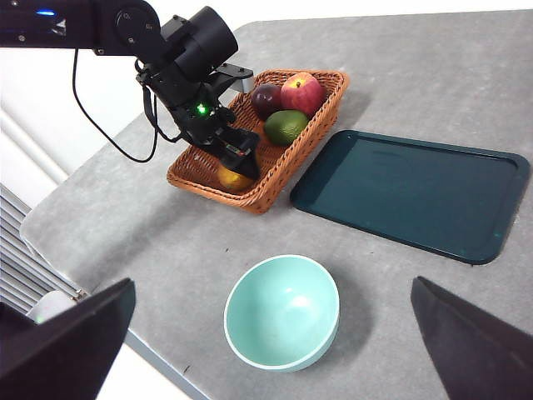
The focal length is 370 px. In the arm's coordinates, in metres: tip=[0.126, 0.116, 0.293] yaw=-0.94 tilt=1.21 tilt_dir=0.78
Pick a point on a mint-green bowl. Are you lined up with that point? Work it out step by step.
Mint-green bowl: at (283, 312)
Where the gripper would land, going straight down: below the picture
Offset right in the picture ≈ -0.089 m
Offset up in the picture ≈ 0.148 m
Picture right, in the arm's axes = (cos(yaw), sin(yaw)) = (cos(-0.94), sin(-0.94)) = (0.590, -0.808)
Picture up, in the arm's axes = (-sin(yaw), cos(yaw)) = (0.808, 0.590)
Move = offset right * picture right + offset up * picture up = -0.089 * (0.590, -0.808) + 0.148 * (0.808, 0.590) = (0.067, 0.159) m
Target = tip + move = (0.126, 0.116) + (0.067, 0.159) = (0.193, 0.275) m
Distance to move = sqrt(0.067^2 + 0.159^2) = 0.173 m
Lined up (within 0.02 m)? 0.173 >= 0.02, so no
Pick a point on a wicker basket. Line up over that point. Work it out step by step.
Wicker basket: at (268, 190)
Where the gripper would land, going straight down: below the picture
Offset right in the picture ≈ -0.093 m
Offset up in the picture ≈ 0.313 m
Picture right, in the arm's axes = (cos(yaw), sin(yaw)) = (cos(-0.94), sin(-0.94)) = (0.590, -0.808)
Picture up, in the arm's axes = (-sin(yaw), cos(yaw)) = (0.808, 0.590)
Move = offset right * picture right + offset up * picture up = -0.093 * (0.590, -0.808) + 0.313 * (0.808, 0.590) = (0.198, 0.260) m
Target = tip + move = (0.126, 0.116) + (0.198, 0.260) = (0.324, 0.376) m
Distance to move = sqrt(0.198^2 + 0.260^2) = 0.327 m
Lined up already (within 0.02 m)? 0.327 >= 0.02, so no
